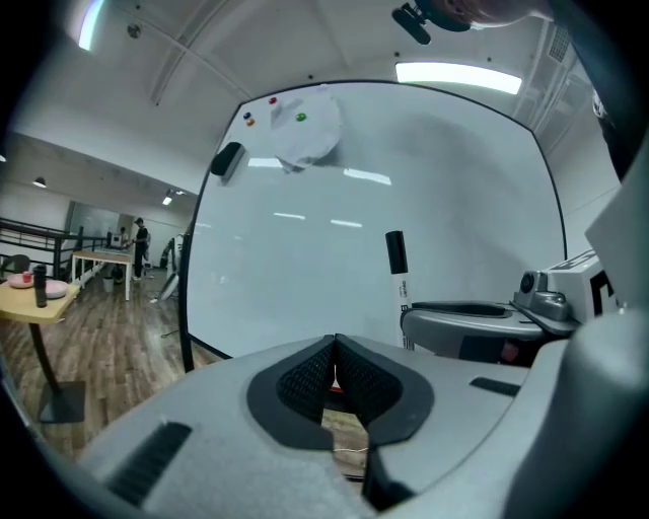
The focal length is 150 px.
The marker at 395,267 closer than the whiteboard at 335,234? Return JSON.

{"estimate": true}

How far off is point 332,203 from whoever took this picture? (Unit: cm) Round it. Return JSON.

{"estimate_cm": 30}

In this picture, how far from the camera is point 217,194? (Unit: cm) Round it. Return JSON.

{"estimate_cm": 37}

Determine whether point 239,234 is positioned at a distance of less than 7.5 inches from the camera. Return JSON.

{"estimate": false}

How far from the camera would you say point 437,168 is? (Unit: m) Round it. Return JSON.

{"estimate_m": 0.26}

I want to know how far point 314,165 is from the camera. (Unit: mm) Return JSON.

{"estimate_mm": 318}

